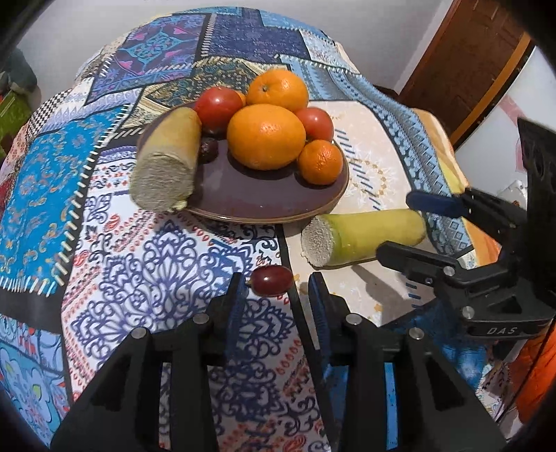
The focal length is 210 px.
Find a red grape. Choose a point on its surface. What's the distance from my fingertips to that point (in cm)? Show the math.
Where the fingertips would meet: pixel (278, 280), depth ≈ 13.1 cm
Red grape: pixel (272, 280), depth ≈ 12.0 cm
Ahead = object depth - fingertip depth = 12.0 - 13.1 = -1.1 cm
Right of the fingertips ≈ -0.4 cm
Down from the fingertips ≈ -0.3 cm
Total distance = sqrt(ahead^2 + right^2 + down^2) = sqrt((-1.1)^2 + (-0.4)^2 + (-0.3)^2) = 1.2 cm
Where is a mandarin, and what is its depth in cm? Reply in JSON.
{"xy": [320, 162], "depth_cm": 15.8}
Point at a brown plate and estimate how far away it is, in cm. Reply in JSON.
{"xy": [264, 205], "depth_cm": 14.8}
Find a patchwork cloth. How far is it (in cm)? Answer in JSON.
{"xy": [104, 243], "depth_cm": 11.7}
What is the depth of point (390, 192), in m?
0.20
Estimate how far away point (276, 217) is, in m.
0.13
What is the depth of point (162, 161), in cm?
8.3
